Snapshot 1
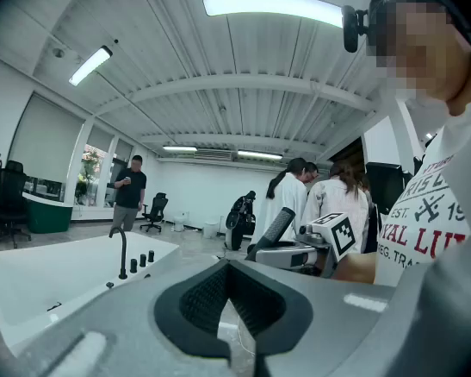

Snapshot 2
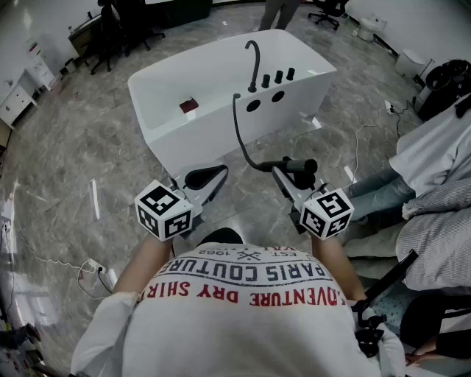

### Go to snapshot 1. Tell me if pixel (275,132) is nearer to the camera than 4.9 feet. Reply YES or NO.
NO

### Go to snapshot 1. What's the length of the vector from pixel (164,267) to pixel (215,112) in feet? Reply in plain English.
Pixel (215,112) lies at a distance from pixel (164,267) of about 9 feet.

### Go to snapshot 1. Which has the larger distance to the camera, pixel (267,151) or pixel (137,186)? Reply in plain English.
Between pixel (267,151) and pixel (137,186), the one lying at greater depth is pixel (267,151).

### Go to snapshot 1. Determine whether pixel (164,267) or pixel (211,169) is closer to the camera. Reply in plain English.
Pixel (164,267) and pixel (211,169) differ in depth, and the closer of them is pixel (164,267).

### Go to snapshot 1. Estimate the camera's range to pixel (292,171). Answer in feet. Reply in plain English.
The camera is separated from pixel (292,171) by 3 feet.

